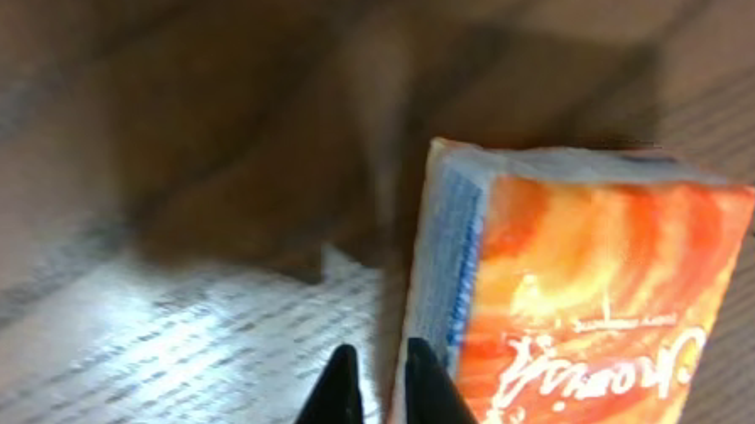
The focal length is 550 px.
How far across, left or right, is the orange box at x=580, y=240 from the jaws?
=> Best guess: 3.5 cm right.
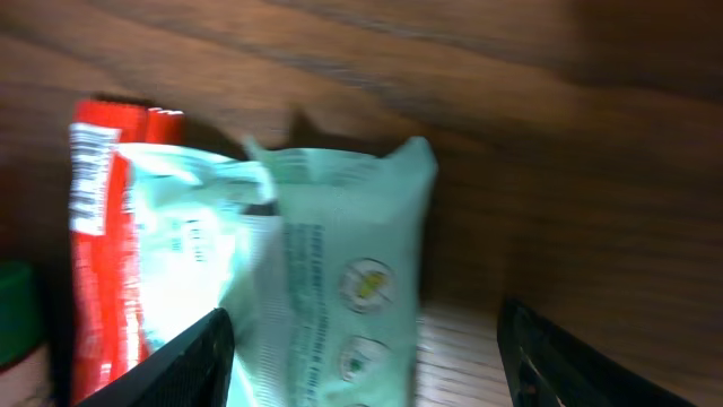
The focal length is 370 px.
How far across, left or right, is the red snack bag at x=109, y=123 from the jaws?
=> Best guess: 7.4 cm left.
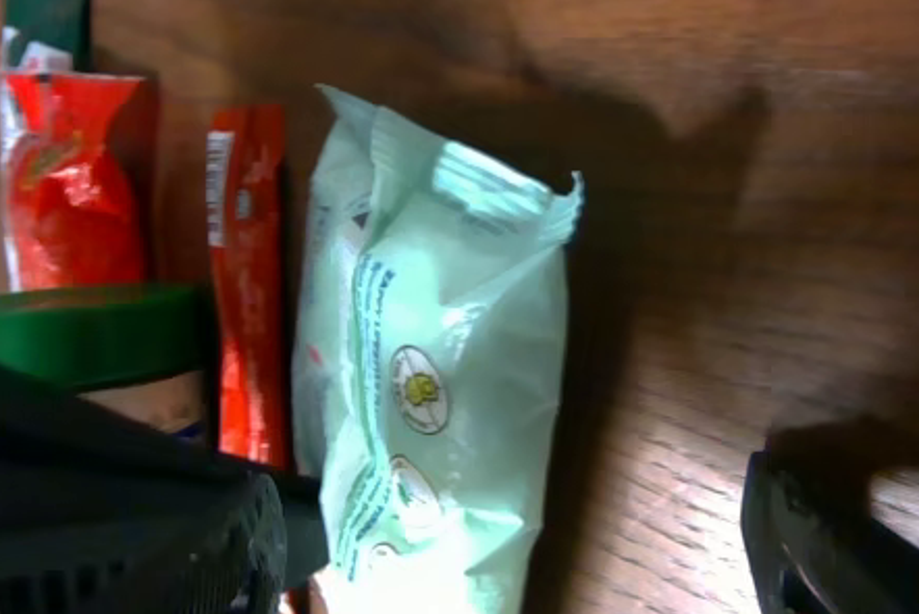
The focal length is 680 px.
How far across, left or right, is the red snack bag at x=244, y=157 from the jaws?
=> Best guess: 6.9 cm left.
